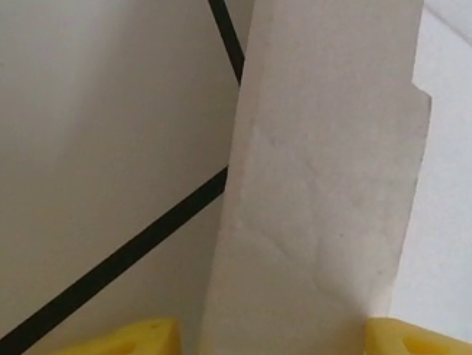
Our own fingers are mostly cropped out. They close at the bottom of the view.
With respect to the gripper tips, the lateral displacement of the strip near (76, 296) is 3 centimeters left.
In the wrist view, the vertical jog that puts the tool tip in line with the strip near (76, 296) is 1 centimeter up.
